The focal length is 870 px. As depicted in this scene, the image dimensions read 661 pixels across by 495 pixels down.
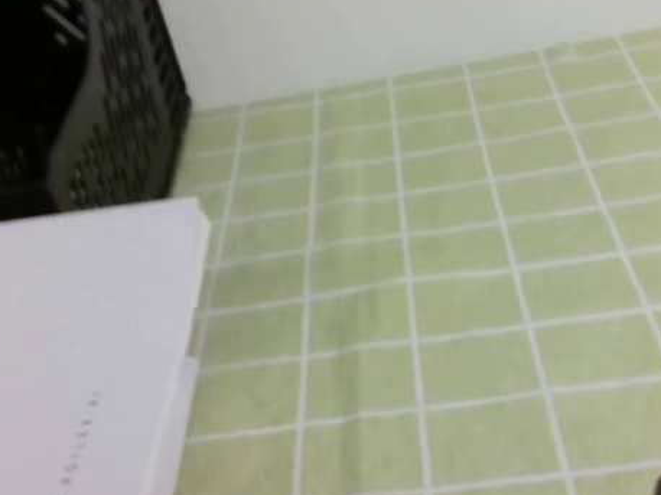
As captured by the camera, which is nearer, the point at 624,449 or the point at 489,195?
the point at 624,449

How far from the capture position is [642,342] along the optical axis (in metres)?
0.339

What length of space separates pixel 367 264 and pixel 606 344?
0.116m

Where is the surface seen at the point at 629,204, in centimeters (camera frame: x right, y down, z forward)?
(14.1, -2.0, 40.9)

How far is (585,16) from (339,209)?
0.220 m

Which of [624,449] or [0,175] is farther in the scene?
[0,175]

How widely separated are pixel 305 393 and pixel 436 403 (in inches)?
2.08

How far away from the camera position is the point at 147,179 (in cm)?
44.2

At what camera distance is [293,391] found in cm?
34.7

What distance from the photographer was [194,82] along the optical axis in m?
0.562

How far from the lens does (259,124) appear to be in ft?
1.733

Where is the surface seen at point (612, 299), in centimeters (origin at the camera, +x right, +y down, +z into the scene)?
(11.8, 2.2, 36.0)

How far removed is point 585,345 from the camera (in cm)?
34.2

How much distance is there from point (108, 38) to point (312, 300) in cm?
15.9

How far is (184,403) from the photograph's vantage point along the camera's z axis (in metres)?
0.351

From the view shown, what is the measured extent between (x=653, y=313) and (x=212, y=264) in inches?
7.98

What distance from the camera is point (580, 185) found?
0.428m

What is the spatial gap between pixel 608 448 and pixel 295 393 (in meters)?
0.121

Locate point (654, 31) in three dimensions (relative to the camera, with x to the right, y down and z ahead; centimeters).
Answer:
(19.8, -13.2, 53.9)

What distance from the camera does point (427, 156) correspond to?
18.49 inches
